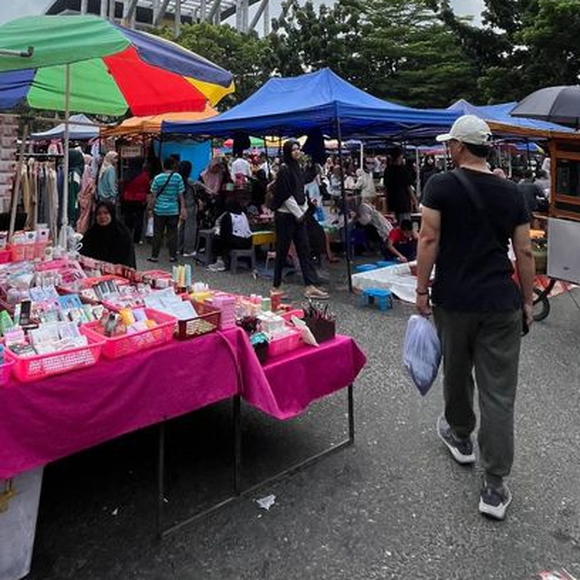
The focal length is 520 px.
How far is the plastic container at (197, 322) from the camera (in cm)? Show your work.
Edge pixels: (177, 322), (221, 322)
True size ≈ 21.8 cm
Size in pixels = 221 - 177 = 44 px
Distance from the camera = focal length * true size / size in pixels = 520 * 21.8 / 44 = 257.6 cm
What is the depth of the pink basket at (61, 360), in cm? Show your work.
Edge pixels: (13, 371), (101, 346)
True size ≈ 37.6 cm
Size in pixels = sqrt((101 - 13)^2 + (371 - 346)^2) = 91 px
Distance from the camera = focal length * true size / size in pixels = 520 * 37.6 / 91 = 214.9 cm
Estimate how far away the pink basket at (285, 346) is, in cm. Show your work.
Edge pixels: (268, 351), (301, 336)
True size ≈ 20.1 cm
Size in pixels = sqrt((301 - 268)^2 + (351 - 336)^2) = 36 px
Distance from the camera = focal length * true size / size in pixels = 520 * 20.1 / 36 = 290.3 cm
